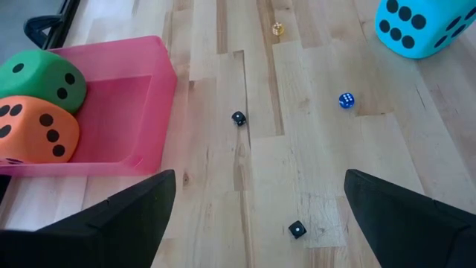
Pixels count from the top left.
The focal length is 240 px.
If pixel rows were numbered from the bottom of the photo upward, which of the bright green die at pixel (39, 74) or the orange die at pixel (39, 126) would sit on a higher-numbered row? The bright green die.
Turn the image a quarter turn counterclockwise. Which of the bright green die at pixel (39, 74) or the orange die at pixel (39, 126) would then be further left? The bright green die.
